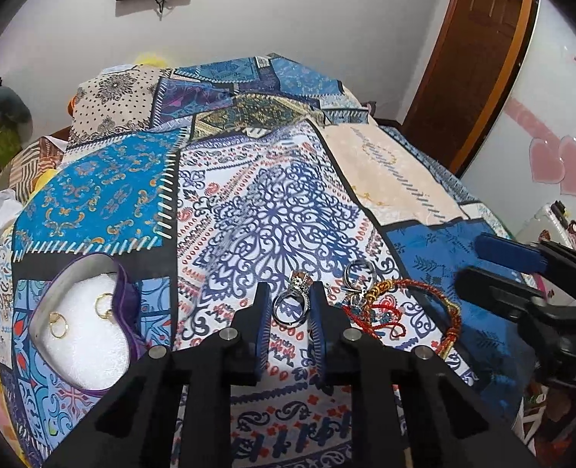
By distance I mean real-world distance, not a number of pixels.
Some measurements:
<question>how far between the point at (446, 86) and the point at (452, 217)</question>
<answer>192.4 centimetres</answer>
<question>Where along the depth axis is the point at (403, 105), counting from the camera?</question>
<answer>182.0 centimetres</answer>
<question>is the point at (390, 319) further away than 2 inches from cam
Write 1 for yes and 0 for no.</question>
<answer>1</answer>
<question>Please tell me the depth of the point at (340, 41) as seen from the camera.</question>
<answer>117.0 centimetres</answer>
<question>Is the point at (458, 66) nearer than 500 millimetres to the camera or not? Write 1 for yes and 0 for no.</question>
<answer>0</answer>
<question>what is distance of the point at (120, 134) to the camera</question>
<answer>35.6 centimetres</answer>
